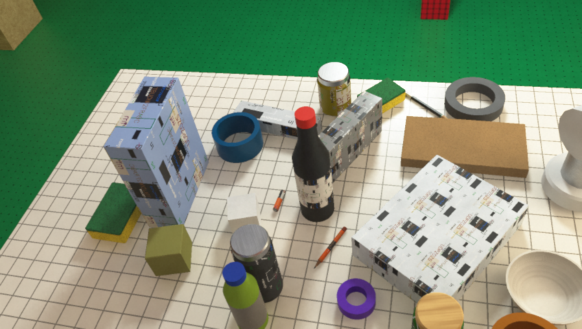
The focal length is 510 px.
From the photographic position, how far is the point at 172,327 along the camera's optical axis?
791 millimetres

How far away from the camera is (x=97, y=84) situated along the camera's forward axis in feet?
8.63

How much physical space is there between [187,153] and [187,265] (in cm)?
20.2

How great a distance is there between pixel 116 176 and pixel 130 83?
29.4cm

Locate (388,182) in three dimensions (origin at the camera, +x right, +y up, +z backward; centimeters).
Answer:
(17.8, -3.3, -92.9)

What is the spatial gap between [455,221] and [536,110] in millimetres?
363

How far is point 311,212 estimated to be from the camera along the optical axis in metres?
0.87

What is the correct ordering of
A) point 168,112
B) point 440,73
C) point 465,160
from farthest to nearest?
point 440,73, point 465,160, point 168,112

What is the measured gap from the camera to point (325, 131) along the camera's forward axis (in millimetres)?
911

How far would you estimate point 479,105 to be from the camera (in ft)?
3.38

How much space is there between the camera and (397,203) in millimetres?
829

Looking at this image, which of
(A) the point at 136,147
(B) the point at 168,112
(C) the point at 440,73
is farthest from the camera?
(C) the point at 440,73

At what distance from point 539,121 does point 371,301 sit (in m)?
0.51

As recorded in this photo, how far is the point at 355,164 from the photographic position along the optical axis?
96.7 centimetres

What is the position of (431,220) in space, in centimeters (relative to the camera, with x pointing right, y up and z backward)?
(22.0, -8.8, -80.0)

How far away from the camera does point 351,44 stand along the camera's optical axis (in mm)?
2595

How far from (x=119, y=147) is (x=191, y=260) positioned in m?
0.23

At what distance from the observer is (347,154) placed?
0.94m

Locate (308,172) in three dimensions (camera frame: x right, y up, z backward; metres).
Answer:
(0.027, -0.012, -0.790)

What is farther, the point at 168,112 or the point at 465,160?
the point at 465,160

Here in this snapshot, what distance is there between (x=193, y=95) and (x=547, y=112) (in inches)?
29.12

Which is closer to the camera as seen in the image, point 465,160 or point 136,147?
point 136,147

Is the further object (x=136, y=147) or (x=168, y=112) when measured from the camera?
(x=168, y=112)
